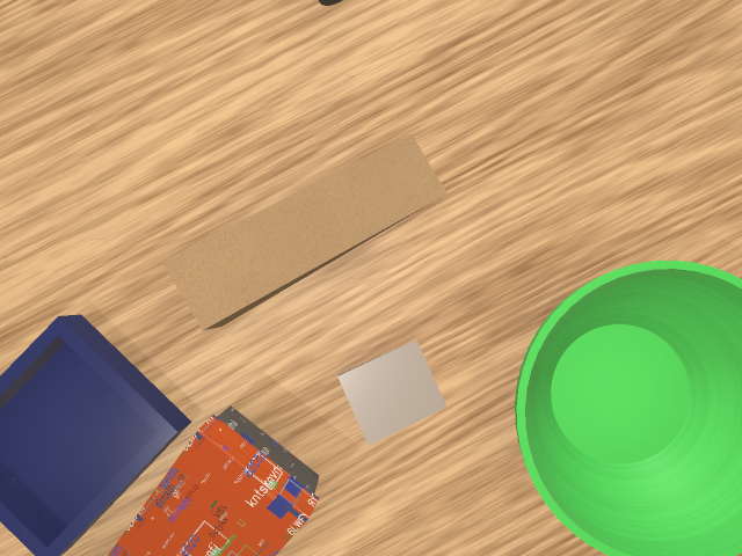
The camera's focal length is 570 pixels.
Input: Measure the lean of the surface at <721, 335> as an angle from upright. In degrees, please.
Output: ~33°
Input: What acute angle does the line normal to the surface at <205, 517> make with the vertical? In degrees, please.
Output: ~22°
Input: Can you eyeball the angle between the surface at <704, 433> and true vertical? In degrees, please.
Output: ~39°
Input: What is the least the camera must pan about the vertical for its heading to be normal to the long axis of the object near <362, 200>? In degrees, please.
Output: ~31°
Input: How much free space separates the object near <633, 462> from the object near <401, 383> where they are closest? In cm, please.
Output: ~4.8 cm
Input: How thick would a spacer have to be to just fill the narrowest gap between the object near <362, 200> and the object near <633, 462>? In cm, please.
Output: ~9.5 cm
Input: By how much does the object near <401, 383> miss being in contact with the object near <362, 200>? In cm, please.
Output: ~6.0 cm
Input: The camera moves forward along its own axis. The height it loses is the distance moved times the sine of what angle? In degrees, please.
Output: ~88°
